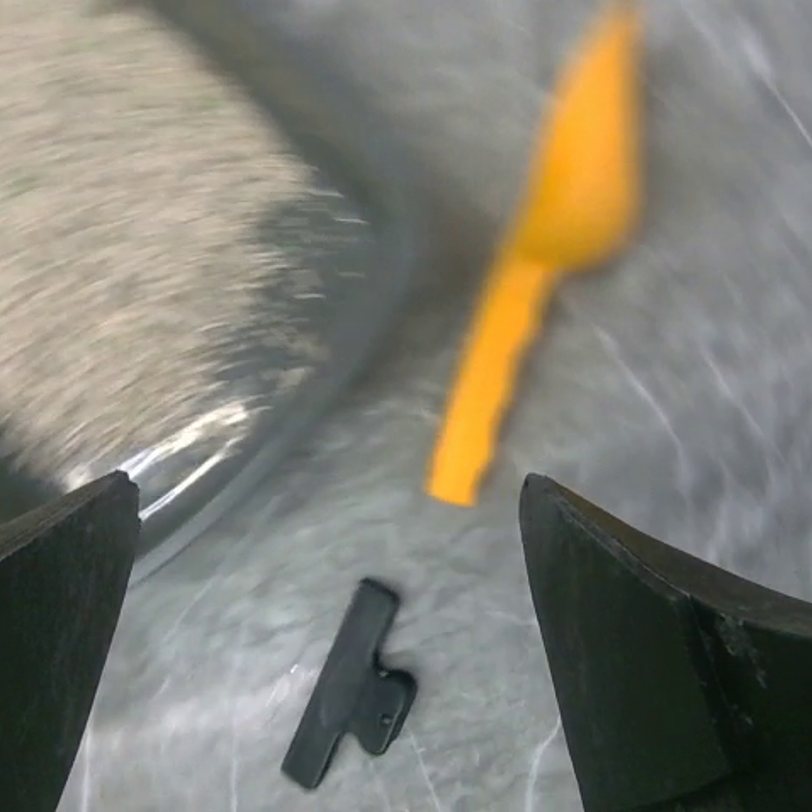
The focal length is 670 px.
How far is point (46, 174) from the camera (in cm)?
34.1
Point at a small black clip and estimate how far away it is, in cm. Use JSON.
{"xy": [347, 688], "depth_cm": 31.0}
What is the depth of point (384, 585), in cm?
32.1
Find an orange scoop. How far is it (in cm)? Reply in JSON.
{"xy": [542, 221], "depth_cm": 28.1}
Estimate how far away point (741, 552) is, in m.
0.306
